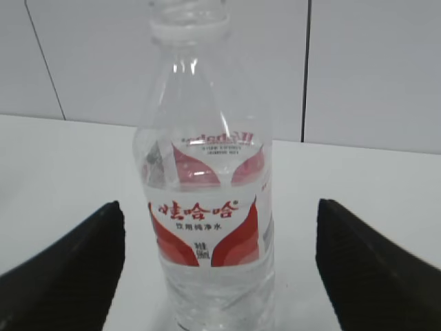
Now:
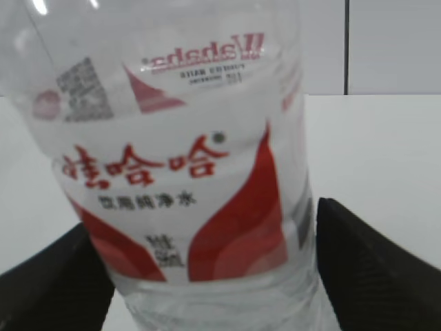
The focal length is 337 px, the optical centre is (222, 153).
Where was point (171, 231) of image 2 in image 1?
[207, 241]
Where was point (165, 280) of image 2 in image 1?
[198, 265]
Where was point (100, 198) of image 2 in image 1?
[176, 224]
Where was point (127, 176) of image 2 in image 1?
[193, 215]
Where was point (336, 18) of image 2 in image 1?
[297, 85]
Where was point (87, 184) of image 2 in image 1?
[171, 217]
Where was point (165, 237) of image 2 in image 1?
[203, 244]
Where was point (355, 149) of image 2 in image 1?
[306, 186]
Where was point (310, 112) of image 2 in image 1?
[274, 153]
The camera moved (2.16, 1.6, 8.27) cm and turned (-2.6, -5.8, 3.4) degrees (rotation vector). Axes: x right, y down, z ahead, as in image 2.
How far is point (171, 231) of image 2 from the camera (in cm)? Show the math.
Same point in image 1: (207, 241)
Lens distortion: small
With the camera's turn undone = (207, 241) rotated by (2.6, 5.8, -3.4) degrees = (246, 225)
Disparity in x = 246 - 171 = 75 px
Pixels from centre = 246 - 222 = 24 px
Depth = (focal length × move right - pixels from centre × move ahead) / disparity = (337 × 2.16 - 24 × 8.27) / 75 = (727.92 - 198.48) / 75 = 529.44 / 75 = 7.1 cm
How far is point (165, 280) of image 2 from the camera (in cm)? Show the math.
Same point in image 1: (198, 265)
Lens distortion: small
With the camera's turn undone = (198, 265) rotated by (2.6, 5.8, -3.4) degrees = (238, 248)
Disparity in x = 238 - 165 = 73 px
Pixels from centre = 238 - 222 = 16 px
Depth = (focal length × move right - pixels from centre × move ahead) / disparity = (337 × 2.16 - 16 × 8.27) / 73 = (727.92 - 132.32) / 73 = 595.6 / 73 = 8.2 cm
